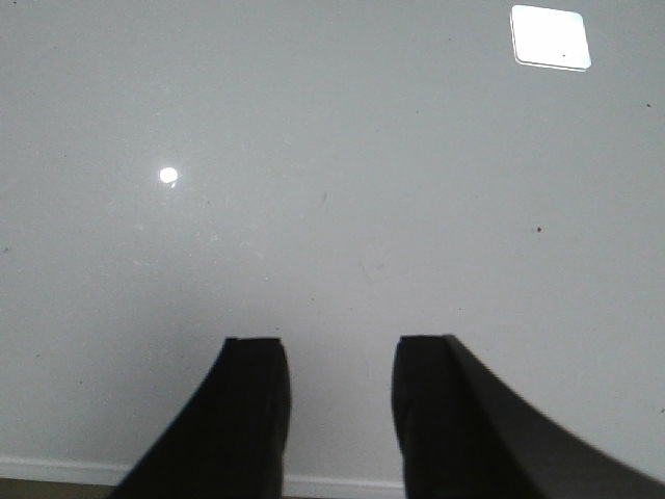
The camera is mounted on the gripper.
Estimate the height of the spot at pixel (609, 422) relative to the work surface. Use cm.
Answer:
Roughly 0.0 cm.
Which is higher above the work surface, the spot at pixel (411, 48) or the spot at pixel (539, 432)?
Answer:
The spot at pixel (539, 432).
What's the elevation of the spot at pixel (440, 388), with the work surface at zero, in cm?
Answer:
Roughly 21.2 cm.
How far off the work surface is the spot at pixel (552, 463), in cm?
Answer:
Roughly 23.4 cm.
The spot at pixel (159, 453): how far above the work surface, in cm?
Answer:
Roughly 22.2 cm.
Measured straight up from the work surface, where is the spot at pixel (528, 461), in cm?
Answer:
Roughly 23.3 cm.
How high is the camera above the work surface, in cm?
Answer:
Roughly 30.5 cm.
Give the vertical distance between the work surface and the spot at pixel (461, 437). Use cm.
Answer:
Roughly 22.1 cm.
